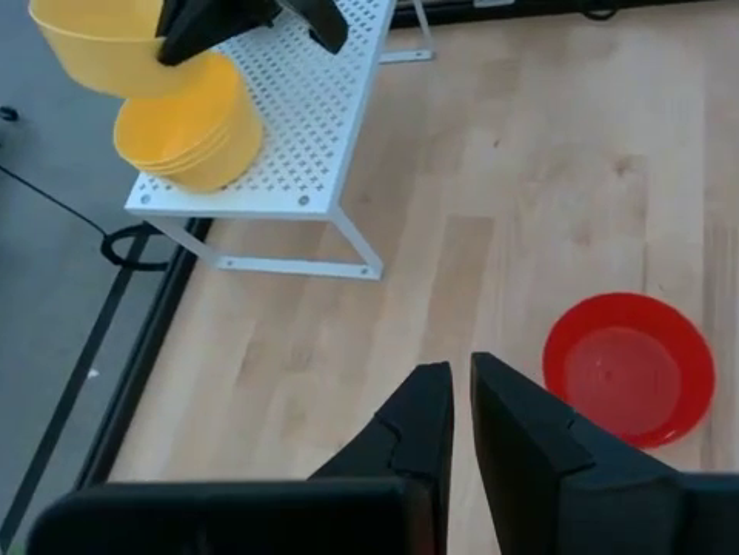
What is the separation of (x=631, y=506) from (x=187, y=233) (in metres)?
0.56

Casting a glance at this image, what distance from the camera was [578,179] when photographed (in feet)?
1.58

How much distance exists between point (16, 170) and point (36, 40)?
0.98 meters

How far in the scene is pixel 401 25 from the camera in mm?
663

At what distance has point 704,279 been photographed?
0.40 meters

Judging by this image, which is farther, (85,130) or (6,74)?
(6,74)

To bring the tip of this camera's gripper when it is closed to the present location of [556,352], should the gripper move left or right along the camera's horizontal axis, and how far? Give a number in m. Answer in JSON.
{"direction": "right", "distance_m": 0.133}

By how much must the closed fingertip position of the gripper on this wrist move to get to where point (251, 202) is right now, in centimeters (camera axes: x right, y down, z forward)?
(-11.6, -8.3, 31.9)

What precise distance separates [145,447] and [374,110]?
458mm

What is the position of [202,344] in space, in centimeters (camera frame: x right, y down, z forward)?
(-18.0, 7.3, 55.6)

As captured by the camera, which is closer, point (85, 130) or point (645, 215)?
point (645, 215)

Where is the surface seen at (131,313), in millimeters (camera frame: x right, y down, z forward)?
(-825, 126, 1799)

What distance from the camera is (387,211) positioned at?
0.55 meters

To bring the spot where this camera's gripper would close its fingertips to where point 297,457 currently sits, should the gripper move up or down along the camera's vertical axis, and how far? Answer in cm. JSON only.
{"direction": "down", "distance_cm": 14.5}

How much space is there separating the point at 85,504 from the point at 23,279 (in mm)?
2467

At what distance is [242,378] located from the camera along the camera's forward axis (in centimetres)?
52.0

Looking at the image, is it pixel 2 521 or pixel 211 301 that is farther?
pixel 2 521

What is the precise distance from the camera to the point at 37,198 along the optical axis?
7.574ft

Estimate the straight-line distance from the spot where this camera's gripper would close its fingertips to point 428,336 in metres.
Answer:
0.36

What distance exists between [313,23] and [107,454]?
0.47m

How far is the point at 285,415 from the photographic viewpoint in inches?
19.13

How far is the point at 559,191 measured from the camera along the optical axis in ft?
1.58

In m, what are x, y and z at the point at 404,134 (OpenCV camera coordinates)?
(0.042, -0.166, 0.584)

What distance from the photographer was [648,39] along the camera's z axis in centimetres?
52.0

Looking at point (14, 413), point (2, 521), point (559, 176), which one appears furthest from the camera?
point (14, 413)

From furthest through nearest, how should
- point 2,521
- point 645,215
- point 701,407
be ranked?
1. point 2,521
2. point 645,215
3. point 701,407

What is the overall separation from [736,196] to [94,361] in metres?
1.88
